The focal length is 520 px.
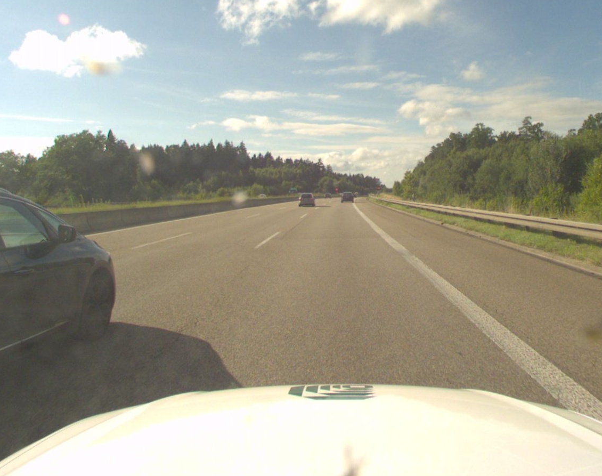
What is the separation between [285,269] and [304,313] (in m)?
3.88

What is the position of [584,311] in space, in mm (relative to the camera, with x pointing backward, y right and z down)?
(-6413, 3559, 900)

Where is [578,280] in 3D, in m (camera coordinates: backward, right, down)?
(-8.66, 4.72, 0.70)

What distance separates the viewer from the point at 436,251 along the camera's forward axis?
42.2 feet

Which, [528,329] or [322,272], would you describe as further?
[322,272]

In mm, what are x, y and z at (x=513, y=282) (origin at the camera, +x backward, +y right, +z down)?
(-8691, 3604, 730)

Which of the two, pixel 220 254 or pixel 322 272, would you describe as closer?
pixel 322 272

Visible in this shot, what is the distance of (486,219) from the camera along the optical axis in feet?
68.1

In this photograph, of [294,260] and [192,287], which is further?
[294,260]

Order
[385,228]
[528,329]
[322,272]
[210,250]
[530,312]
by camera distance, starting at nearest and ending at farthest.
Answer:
1. [528,329]
2. [530,312]
3. [322,272]
4. [210,250]
5. [385,228]

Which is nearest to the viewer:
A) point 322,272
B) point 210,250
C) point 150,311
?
point 150,311

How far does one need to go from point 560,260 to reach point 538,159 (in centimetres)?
5877

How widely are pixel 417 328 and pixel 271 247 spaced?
9.18 metres

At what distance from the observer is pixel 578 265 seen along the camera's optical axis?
10654mm

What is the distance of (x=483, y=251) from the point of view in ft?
42.0

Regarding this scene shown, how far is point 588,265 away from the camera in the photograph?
33.7ft

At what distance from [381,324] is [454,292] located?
7.46 feet

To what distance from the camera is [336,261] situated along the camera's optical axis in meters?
11.2

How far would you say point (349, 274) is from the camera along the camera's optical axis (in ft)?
31.8

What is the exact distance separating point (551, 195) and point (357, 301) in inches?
1319

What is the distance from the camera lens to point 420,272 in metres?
9.78

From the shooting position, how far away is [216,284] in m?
8.91

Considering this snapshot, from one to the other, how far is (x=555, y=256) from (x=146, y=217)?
22850 millimetres
